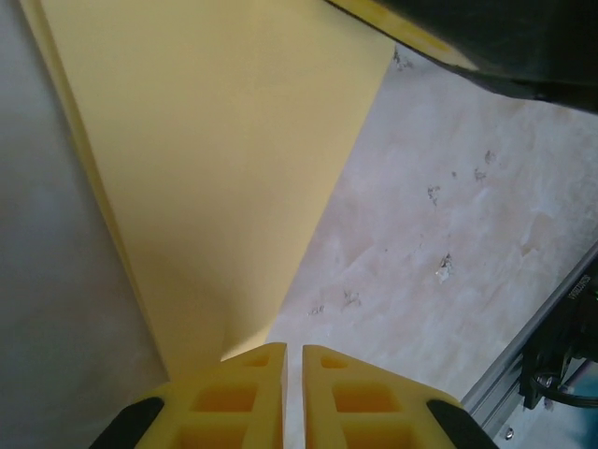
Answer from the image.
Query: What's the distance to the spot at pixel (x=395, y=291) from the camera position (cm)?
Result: 14.8
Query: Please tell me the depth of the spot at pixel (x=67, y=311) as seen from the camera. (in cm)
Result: 7.4
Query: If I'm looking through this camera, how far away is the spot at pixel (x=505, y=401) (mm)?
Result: 280
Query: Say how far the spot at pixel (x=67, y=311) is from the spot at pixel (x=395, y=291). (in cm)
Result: 11.5
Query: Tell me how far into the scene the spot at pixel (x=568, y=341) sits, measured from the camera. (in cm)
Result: 31.0
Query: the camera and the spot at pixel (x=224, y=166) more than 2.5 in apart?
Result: Yep.
